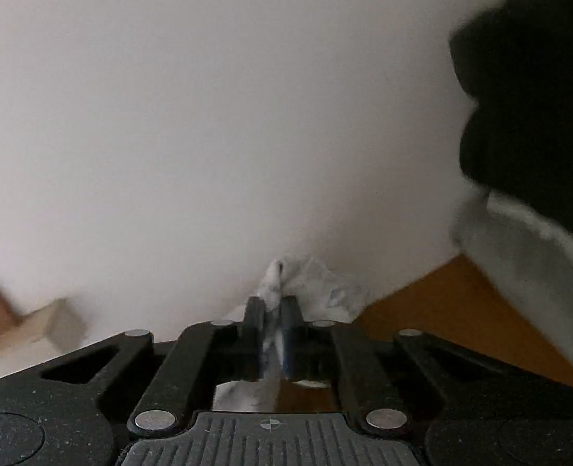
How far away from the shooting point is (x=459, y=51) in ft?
0.546

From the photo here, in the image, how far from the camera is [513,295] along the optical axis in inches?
7.68

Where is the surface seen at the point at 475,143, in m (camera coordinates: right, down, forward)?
(0.113, -0.053, 0.210)

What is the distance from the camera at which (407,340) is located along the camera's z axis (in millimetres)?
92

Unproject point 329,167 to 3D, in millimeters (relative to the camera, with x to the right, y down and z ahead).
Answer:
(25, -38, 223)

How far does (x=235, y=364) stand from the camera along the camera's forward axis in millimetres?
100

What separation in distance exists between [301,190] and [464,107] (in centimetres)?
12.0

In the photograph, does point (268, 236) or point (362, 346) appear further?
point (268, 236)

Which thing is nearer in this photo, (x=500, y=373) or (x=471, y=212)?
(x=500, y=373)

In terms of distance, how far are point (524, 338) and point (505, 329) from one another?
14 mm

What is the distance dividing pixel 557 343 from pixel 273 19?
0.740 feet

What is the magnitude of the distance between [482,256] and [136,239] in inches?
8.22

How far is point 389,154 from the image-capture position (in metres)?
0.227

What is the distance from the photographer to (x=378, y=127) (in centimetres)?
21.9

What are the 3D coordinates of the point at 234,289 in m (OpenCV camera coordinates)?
(-0.032, 0.035, 0.241)

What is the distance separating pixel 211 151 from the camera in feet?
0.674

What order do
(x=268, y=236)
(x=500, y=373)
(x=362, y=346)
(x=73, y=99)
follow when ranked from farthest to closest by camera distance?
(x=268, y=236) → (x=73, y=99) → (x=362, y=346) → (x=500, y=373)

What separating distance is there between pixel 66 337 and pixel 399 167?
235mm

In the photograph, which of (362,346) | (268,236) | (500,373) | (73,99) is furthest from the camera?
(268,236)

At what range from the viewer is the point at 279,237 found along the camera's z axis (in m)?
0.233

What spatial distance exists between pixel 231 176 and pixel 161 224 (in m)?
0.048

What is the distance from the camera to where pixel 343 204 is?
0.767 ft

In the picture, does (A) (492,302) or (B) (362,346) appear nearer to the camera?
(B) (362,346)
